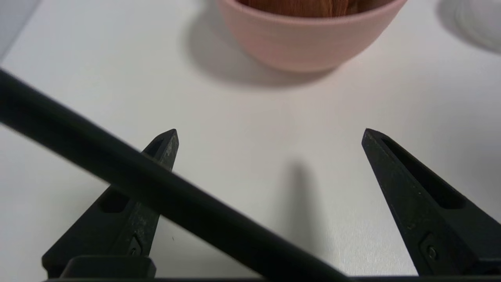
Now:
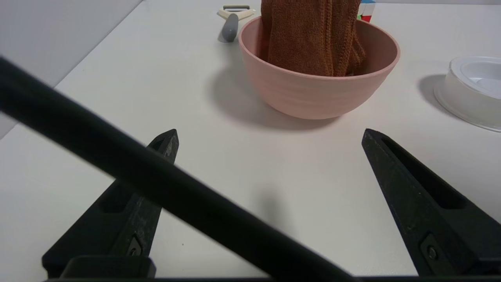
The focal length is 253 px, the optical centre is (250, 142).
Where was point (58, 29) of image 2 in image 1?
out of view
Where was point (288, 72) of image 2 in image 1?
[273, 19]
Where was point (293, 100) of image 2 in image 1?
[284, 54]
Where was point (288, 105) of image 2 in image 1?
[278, 59]
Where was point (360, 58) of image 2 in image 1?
out of view
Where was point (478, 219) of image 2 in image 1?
on the gripper
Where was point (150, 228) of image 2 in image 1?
on the gripper
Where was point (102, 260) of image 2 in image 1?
on the gripper
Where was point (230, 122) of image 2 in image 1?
[214, 83]
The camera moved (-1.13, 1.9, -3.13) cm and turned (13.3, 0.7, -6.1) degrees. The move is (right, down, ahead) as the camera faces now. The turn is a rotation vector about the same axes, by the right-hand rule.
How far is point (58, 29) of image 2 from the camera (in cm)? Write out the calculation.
Same point in image 1: out of view, so can't triangulate
Depth ≈ 31.9 cm
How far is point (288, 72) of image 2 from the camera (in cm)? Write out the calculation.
Same point in image 1: (273, 19)
Lens distortion: small
With the camera's turn undone = (273, 19) rotated by (-13.3, -0.7, 6.1) degrees = (277, 88)
Disparity in y = 88 - 72 = 16 px
Pixels from centre = 88 - 142 = -54 px
Depth = (focal length × move down - pixels from centre × move ahead) / disparity = (253 × 1.9 - (-54) × (-3.13)) / 16 = (480.7 - 169.02) / 16 = 311.68 / 16 = 19.5 cm
